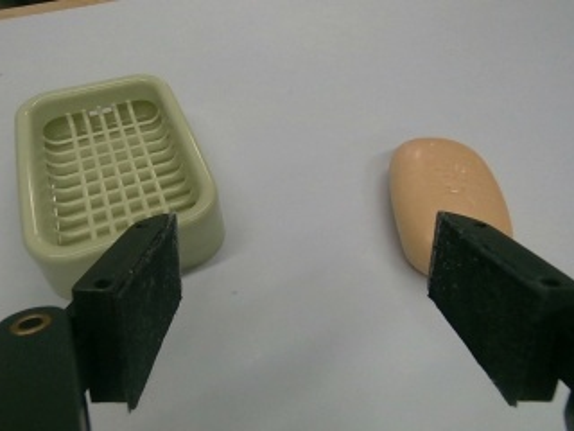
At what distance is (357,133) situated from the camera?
258 millimetres

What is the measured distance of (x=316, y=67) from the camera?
30.3cm

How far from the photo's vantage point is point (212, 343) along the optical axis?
0.17 metres

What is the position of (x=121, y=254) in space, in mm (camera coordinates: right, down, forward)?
(-34, 8, 78)

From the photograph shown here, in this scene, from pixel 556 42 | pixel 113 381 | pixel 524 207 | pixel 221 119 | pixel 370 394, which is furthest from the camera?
pixel 556 42

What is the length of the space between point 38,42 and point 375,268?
31.7 centimetres

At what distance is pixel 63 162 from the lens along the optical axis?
0.21 meters

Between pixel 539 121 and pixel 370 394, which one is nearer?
pixel 370 394

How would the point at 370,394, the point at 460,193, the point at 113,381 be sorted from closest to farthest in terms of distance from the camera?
the point at 113,381 < the point at 370,394 < the point at 460,193

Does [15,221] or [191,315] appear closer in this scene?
[191,315]

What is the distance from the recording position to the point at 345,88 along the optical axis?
0.947 ft

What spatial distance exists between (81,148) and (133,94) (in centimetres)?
4.6

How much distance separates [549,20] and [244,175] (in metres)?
0.35

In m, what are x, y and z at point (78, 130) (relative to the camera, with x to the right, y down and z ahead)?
(-0.123, -0.050, 0.221)

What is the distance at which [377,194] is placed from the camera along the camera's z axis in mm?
225

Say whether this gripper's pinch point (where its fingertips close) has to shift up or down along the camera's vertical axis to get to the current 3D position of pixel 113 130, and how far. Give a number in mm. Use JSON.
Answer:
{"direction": "up", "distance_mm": 57}

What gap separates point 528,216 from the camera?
22.2cm

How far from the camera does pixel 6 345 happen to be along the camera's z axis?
58 mm

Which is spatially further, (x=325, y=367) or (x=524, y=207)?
(x=524, y=207)

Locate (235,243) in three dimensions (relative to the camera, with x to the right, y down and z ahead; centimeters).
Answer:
(-2.6, 1.4, 19.8)

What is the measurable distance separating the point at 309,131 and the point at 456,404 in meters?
0.17

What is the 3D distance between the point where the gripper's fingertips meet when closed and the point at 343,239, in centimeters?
9.4

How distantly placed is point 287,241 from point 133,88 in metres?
0.13

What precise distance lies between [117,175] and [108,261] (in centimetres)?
13.7

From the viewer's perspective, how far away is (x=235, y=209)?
21.2 centimetres

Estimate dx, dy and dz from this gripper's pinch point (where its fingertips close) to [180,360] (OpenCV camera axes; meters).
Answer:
(-0.048, 0.053, 0.047)

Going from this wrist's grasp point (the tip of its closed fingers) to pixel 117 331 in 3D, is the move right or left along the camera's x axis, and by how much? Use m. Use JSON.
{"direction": "left", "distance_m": 0.033}
